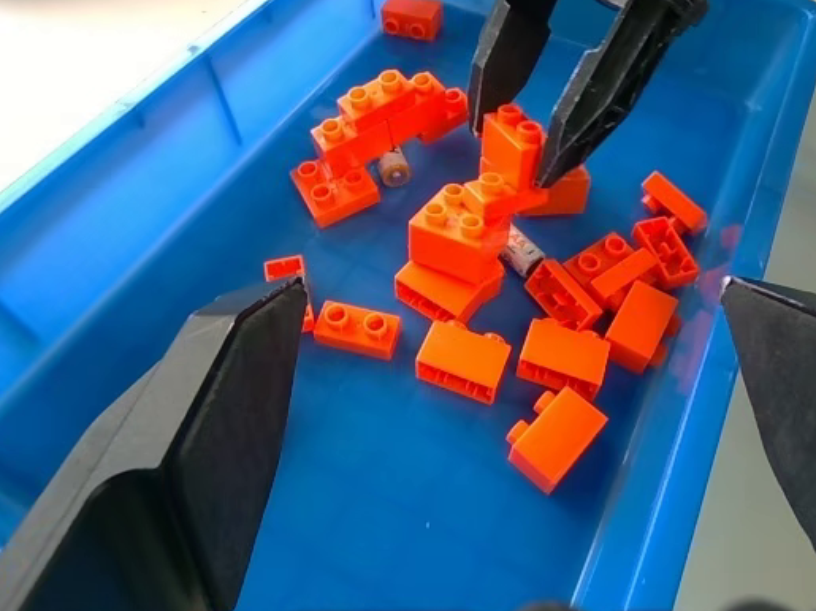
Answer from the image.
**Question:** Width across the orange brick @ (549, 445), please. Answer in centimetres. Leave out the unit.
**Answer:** 1.8

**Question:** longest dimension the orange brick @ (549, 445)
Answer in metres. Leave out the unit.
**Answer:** 0.031

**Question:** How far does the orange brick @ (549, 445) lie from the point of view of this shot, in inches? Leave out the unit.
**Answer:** 7.7

